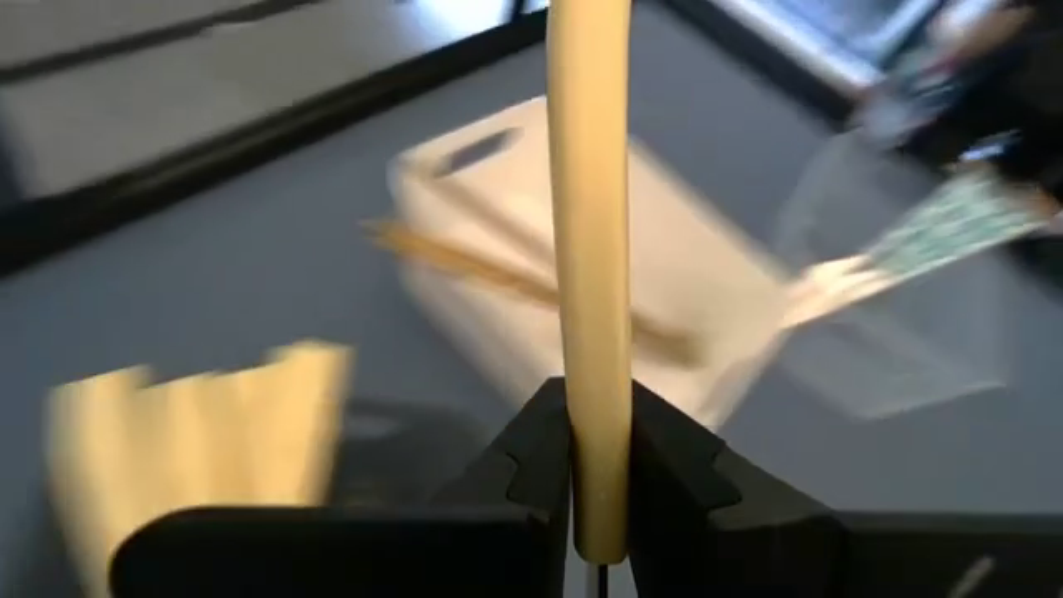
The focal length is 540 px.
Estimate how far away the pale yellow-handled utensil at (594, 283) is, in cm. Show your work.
Physical span ≈ 1.0 cm
Edges: (558, 284), (627, 283)
Span in the image = √((627 - 558)² + (284 - 283)²) = 69 px
Depth = focal length × physical span / span in the image = 540 × 1.0 / 69 = 7.8 cm
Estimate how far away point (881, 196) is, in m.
0.477
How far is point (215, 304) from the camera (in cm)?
27.9
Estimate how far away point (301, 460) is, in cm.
17.0
